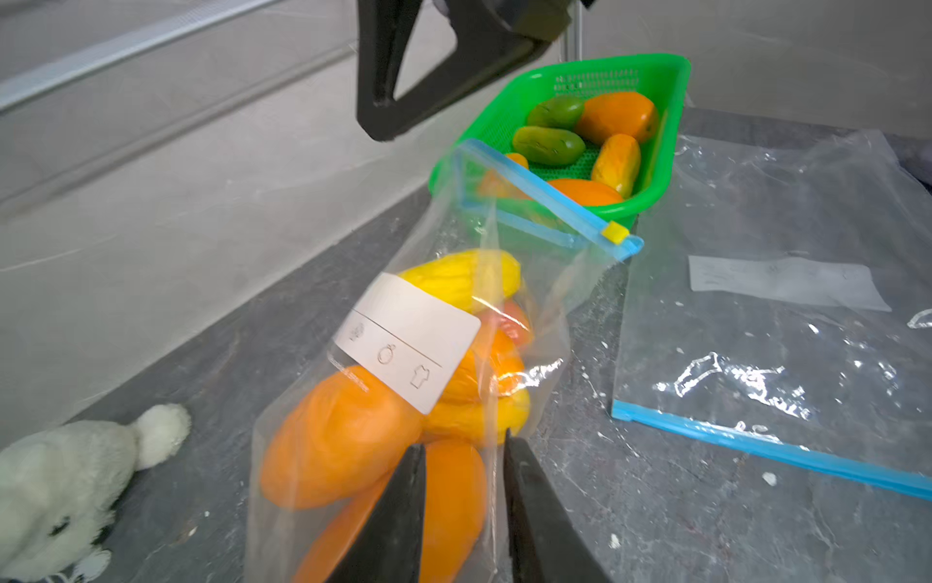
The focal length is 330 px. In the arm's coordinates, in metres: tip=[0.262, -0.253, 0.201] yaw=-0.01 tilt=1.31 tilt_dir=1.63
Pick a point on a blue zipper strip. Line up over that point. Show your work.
Blue zipper strip: at (762, 448)
Going straight down, the gripper lands at: (534, 574)
Offset right in the image: about 0.170 m
Offset up in the image: about 0.059 m
Image right, in the arm's axes = (cos(yaw), sin(yaw)) = (cos(-0.01), sin(-0.01)) = (1.000, -0.010)
Image up, in the arm's axes = (-sin(yaw), cos(yaw)) = (0.010, 1.000)
Move = offset right * image right + offset up * image up = 0.170 * (1.000, -0.010) + 0.059 * (0.010, 1.000) = (0.171, 0.057) m
New position = tip + move = (0.262, -0.253) + (0.171, 0.057) = (0.433, -0.196) m
Distance to move = sqrt(0.171^2 + 0.057^2) = 0.180 m
Lined up before the move (within 0.02 m)? 0.180 >= 0.02, so no
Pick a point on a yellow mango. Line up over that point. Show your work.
Yellow mango: at (616, 168)
Going straight down, the gripper lands at: (534, 574)
Offset right in the image: about 0.161 m
Offset up in the image: about 0.346 m
Image right, in the arm's axes = (cos(yaw), sin(yaw)) = (cos(-0.01), sin(-0.01)) = (1.000, -0.010)
Image up, in the arm's axes = (-sin(yaw), cos(yaw)) = (0.010, 1.000)
Move = offset right * image right + offset up * image up = 0.161 * (1.000, -0.010) + 0.346 * (0.010, 1.000) = (0.164, 0.344) m
New position = tip + move = (0.262, -0.253) + (0.164, 0.344) = (0.426, 0.091) m
Distance to move = sqrt(0.164^2 + 0.344^2) = 0.381 m
Lined up before the move (within 0.02 m)? 0.381 >= 0.02, so no
